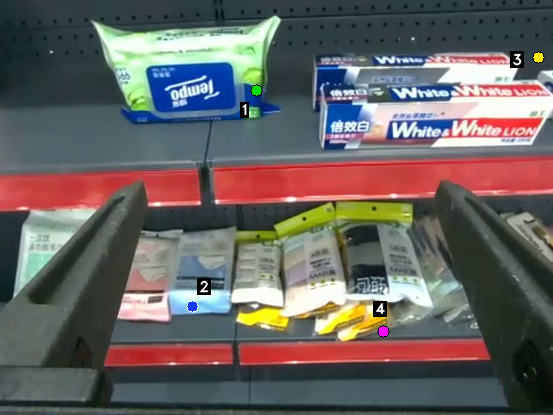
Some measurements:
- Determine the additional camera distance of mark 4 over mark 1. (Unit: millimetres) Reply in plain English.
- The gap is 249mm.
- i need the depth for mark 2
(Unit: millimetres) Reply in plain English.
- 712mm, roughly.
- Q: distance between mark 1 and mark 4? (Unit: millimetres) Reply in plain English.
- Around 480mm, point to point.
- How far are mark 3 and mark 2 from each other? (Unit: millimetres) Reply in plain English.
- About 696mm apart.
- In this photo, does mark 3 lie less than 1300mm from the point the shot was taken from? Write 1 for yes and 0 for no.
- 1
